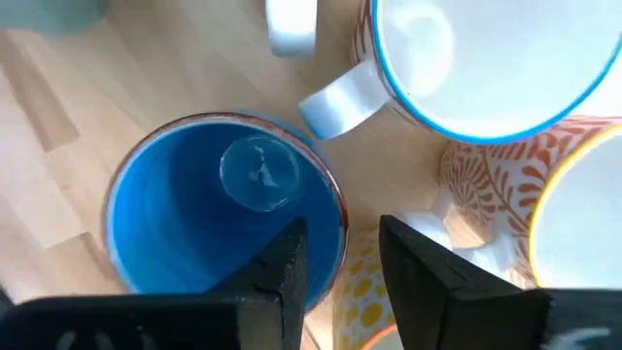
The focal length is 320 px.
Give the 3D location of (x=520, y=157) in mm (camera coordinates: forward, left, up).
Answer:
(131, -85, 8)

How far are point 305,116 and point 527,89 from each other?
0.078 meters

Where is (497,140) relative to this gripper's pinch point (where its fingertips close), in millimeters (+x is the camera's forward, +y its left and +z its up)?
(0, -52, 31)

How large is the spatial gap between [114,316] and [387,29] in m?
0.101

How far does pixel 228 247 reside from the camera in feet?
0.555

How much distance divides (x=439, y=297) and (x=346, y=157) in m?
0.154

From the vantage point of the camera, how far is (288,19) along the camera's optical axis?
4.15 inches

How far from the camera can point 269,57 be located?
7.69 inches

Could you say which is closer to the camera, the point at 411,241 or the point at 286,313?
the point at 286,313

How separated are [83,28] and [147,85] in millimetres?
46

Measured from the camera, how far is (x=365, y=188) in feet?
0.722

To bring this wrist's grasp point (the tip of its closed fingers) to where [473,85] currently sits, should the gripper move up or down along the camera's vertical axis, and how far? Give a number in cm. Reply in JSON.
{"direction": "up", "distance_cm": 4.9}

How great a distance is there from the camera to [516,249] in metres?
0.125

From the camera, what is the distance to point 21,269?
0.269 meters

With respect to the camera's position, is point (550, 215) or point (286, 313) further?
point (550, 215)

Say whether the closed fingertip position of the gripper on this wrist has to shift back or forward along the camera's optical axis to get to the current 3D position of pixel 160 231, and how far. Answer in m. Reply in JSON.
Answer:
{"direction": "forward", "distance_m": 0.026}

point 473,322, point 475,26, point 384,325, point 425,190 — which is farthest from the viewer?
point 425,190

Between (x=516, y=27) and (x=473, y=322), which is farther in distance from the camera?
(x=516, y=27)

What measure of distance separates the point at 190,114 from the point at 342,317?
0.494 feet

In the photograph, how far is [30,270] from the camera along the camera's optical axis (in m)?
0.270

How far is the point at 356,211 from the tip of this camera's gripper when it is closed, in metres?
0.117

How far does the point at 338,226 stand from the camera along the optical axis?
11.6 centimetres

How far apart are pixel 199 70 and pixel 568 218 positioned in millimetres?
201

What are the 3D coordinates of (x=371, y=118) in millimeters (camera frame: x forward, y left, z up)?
(208, -36, 38)

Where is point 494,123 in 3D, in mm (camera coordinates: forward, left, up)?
(107, -60, 18)

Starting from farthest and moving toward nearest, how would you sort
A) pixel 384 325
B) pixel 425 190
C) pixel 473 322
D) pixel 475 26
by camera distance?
pixel 425 190
pixel 384 325
pixel 475 26
pixel 473 322

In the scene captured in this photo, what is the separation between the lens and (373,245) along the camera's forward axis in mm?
194
